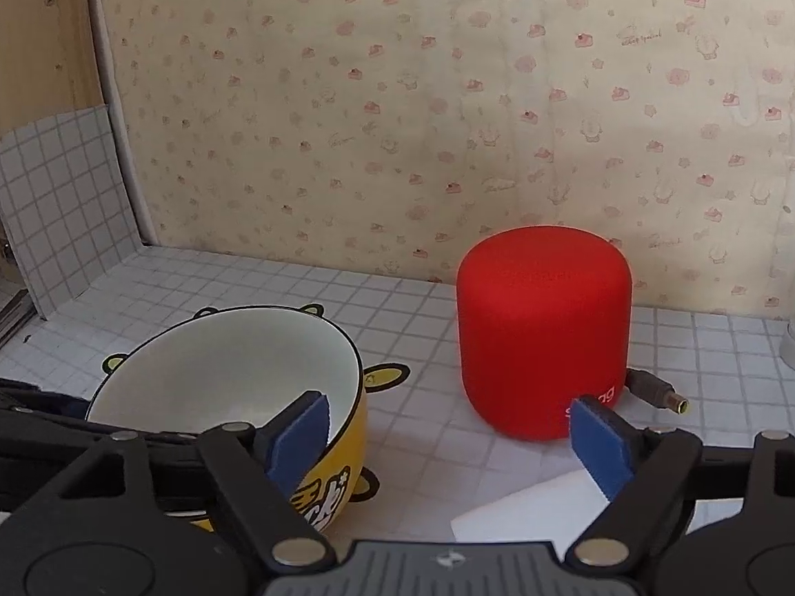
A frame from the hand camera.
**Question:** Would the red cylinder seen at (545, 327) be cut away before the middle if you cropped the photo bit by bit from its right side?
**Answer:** Yes.

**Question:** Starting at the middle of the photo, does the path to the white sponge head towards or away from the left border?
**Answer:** Away from.

